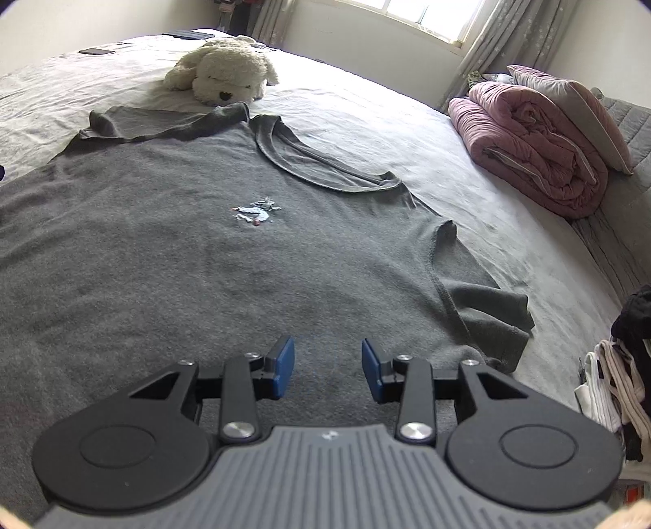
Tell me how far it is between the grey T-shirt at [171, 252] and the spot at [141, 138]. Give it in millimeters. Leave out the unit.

204

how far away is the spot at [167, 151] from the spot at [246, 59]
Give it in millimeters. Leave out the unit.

254

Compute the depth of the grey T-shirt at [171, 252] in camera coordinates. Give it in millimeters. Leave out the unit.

212

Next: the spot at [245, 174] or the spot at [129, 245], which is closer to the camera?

spot at [129, 245]

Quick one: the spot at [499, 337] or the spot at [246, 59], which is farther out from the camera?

spot at [246, 59]

